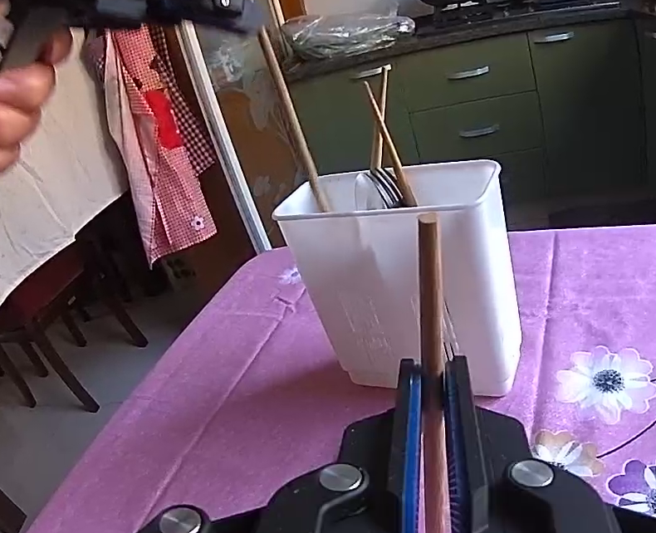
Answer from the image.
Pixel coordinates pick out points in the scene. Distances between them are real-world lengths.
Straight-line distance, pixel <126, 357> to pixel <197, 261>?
72.1 centimeters
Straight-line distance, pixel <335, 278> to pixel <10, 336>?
183.3 centimeters
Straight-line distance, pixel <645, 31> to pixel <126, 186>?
170.8 centimeters
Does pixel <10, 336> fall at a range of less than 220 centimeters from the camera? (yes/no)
yes
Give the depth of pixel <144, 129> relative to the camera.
128.6 centimeters
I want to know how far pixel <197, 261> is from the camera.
160.3 centimeters
